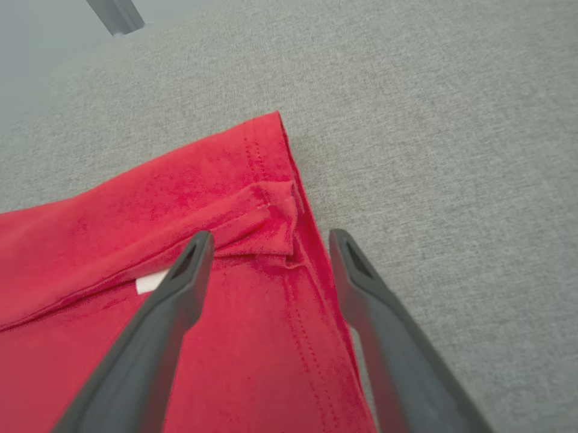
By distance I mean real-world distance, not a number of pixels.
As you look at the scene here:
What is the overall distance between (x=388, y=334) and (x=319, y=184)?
0.319 ft

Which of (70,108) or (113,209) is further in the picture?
(70,108)

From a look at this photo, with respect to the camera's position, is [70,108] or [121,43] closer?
[70,108]

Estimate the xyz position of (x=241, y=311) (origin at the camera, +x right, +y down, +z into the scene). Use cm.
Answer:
(-2.2, 4.3, 13.2)

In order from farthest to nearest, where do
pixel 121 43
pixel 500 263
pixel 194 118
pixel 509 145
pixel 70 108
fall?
pixel 121 43 → pixel 70 108 → pixel 194 118 → pixel 509 145 → pixel 500 263

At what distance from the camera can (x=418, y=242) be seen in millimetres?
138

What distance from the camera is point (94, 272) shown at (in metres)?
0.137

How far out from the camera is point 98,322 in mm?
135

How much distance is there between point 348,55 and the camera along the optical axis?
0.647ft

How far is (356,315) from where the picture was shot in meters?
0.083

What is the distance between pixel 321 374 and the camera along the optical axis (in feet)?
0.381

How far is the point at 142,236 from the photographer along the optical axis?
14.3cm

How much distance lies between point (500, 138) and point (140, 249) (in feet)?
0.610

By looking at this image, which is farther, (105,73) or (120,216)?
(105,73)

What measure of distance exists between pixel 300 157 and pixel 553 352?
0.134 metres

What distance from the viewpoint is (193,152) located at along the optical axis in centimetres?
14.4

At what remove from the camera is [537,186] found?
0.469 ft

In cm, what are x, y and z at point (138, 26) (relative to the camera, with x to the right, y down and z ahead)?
(-28.8, -36.7, 53.6)

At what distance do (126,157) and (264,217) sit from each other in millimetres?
117

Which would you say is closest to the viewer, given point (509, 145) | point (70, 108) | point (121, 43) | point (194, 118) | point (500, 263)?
point (500, 263)

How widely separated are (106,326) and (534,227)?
199 millimetres

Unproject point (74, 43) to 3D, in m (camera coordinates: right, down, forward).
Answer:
(-0.426, -0.347, 0.537)

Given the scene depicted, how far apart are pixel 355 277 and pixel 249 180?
0.076 m
